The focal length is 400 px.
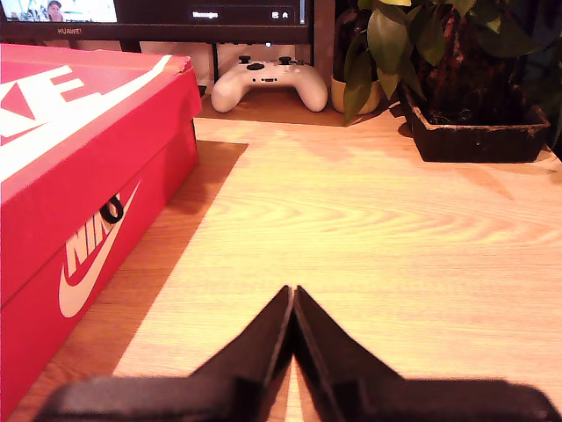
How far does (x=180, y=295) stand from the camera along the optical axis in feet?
0.95

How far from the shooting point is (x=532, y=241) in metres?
0.32

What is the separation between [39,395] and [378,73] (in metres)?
0.43

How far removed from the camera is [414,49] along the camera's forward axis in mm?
398

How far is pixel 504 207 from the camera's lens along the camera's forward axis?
35.7cm

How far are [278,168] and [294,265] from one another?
0.15 m

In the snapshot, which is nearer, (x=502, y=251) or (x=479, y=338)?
(x=479, y=338)

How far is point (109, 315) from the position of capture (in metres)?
0.28

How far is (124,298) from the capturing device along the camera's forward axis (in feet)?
0.95

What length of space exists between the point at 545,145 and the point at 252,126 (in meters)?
0.33

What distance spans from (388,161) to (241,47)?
11.52 inches

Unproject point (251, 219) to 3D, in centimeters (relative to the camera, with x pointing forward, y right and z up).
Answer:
(35.9, -3.1, -0.8)

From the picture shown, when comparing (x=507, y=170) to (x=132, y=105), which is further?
(x=507, y=170)

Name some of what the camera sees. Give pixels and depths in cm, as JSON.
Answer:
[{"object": "white game controller", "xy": [268, 83], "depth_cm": 54.9}, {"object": "shoebox", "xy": [87, 176], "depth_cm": 25.1}, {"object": "potted plant", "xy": [464, 78], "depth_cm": 43.8}]

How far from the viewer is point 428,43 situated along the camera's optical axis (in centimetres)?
38.6

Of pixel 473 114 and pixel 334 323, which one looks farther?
pixel 473 114

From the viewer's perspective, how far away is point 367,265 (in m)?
0.31

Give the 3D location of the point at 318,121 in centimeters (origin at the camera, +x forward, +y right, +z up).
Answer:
(51.5, 4.1, 11.5)
